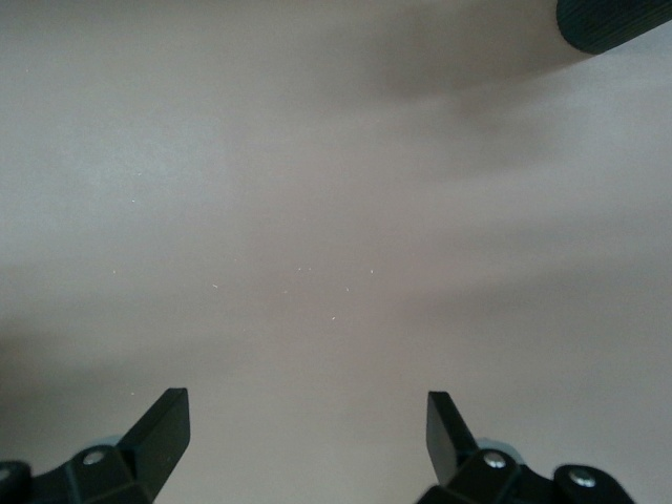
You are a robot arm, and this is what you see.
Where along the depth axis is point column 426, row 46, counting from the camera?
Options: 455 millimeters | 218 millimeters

455 millimeters

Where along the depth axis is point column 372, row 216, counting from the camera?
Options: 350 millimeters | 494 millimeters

494 millimeters

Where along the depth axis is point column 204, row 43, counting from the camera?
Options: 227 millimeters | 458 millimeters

458 millimeters

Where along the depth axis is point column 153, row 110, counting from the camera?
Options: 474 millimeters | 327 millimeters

474 millimeters

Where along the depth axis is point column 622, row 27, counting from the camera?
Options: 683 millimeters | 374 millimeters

374 millimeters

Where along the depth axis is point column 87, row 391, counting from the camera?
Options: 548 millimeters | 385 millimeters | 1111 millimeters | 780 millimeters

548 millimeters

